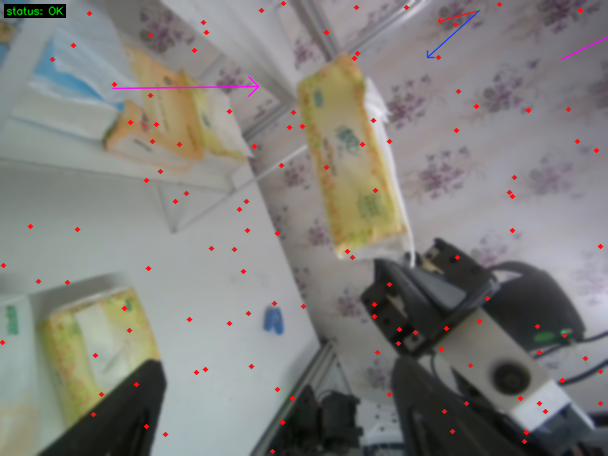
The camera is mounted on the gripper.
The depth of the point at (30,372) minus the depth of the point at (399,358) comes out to 118 mm.
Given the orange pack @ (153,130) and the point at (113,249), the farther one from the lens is the point at (113,249).
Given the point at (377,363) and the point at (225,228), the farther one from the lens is the point at (377,363).
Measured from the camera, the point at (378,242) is 153 mm away.
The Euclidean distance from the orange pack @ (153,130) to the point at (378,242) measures 249 mm.
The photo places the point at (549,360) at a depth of 674 mm.
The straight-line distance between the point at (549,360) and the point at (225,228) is 835 mm.
